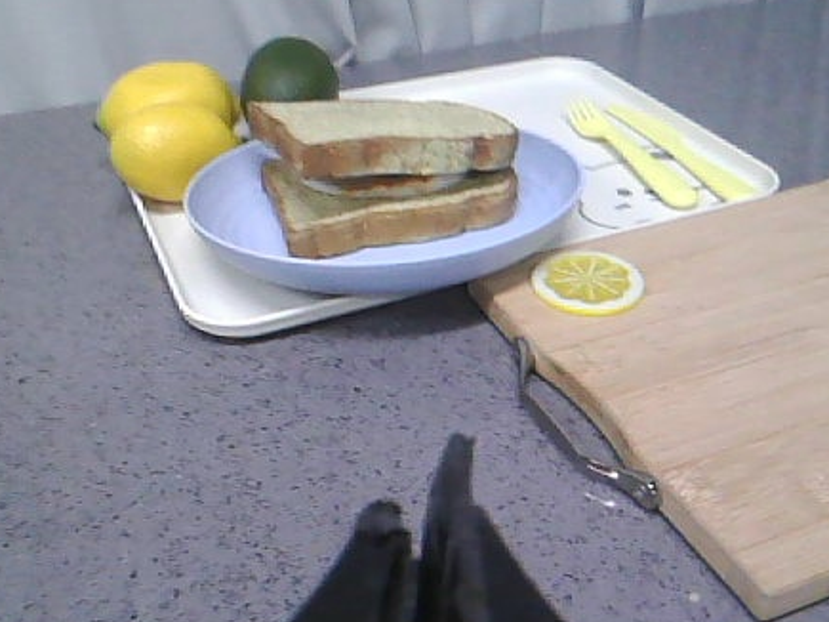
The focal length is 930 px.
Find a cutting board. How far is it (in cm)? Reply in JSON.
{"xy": [820, 376], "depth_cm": 42.0}
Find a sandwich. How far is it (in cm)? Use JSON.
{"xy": [366, 172], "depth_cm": 48.7}
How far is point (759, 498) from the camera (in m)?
0.36
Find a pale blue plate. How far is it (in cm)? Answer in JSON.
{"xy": [231, 214], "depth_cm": 55.7}
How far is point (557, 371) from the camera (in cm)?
43.1
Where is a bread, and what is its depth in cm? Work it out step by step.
Pixel: (324, 224)
Edge pixels: (276, 208), (510, 216)
Apparent size = √((510 - 276)² + (216 - 208)²) = 234 px
Actual size ≈ 13.1 cm
Distance from the camera = focal length · actual size / apparent size = 930 · 13.1 / 234 = 52.1 cm
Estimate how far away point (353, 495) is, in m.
0.39
